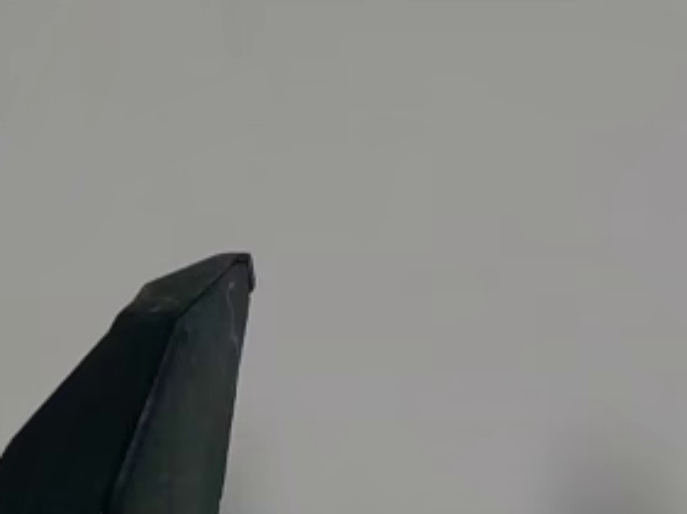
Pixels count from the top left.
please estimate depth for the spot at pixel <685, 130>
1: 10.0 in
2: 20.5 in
1
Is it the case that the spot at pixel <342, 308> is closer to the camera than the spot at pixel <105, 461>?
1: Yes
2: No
2
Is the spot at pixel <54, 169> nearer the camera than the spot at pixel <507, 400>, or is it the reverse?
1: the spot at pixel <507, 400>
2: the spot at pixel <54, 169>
1
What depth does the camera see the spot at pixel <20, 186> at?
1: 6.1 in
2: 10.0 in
2
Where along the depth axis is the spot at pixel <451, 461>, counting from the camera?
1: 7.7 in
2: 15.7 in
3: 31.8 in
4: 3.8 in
1
